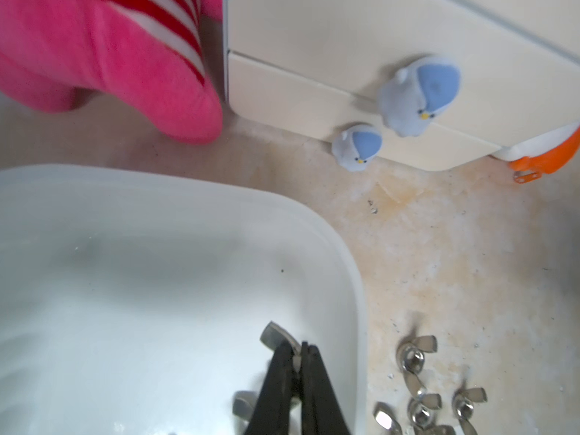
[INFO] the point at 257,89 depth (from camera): 0.136 meters
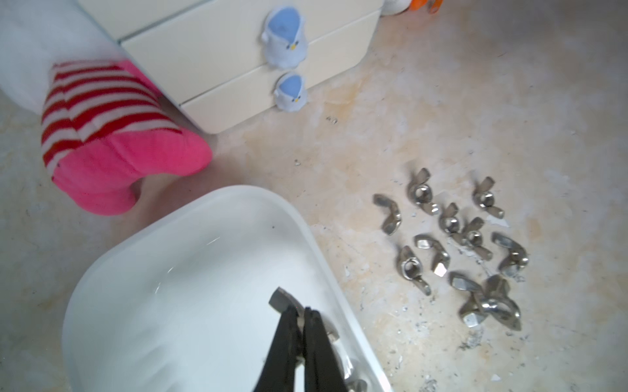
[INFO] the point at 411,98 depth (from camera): 0.219 meters
